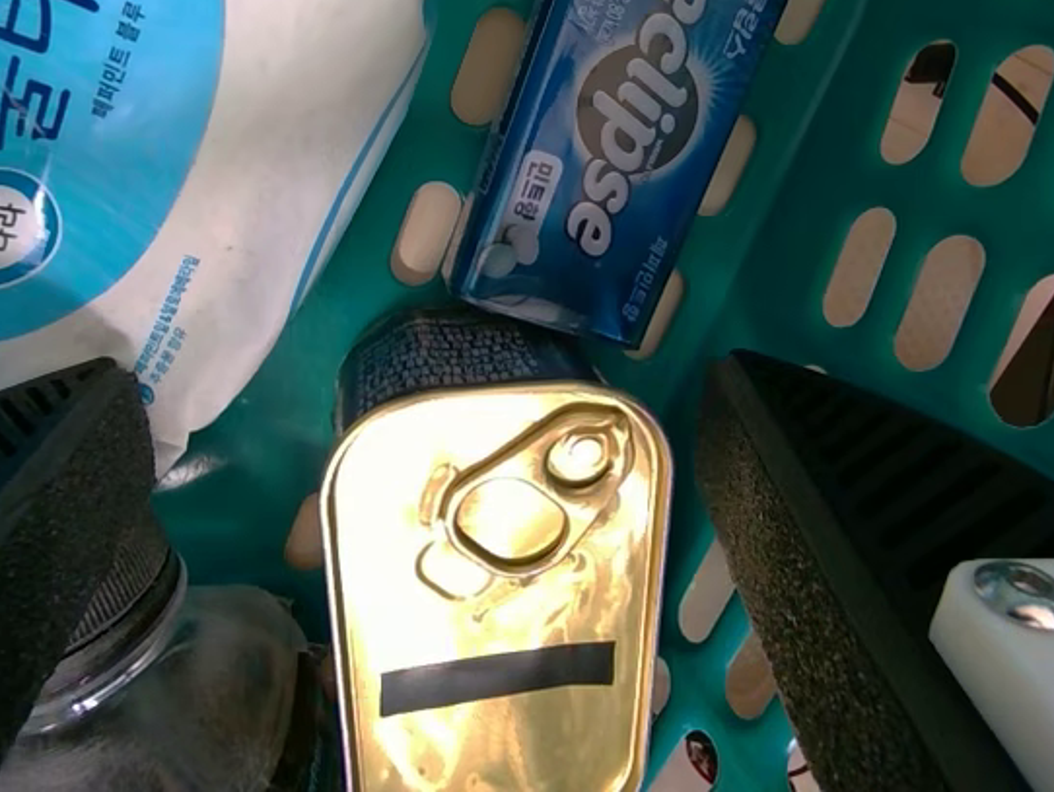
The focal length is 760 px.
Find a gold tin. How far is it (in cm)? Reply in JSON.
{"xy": [496, 627], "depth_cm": 13.1}
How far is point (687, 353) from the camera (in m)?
0.170
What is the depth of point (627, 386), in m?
0.172
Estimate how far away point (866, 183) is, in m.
0.141
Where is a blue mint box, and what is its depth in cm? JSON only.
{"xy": [632, 102], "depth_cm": 12.9}
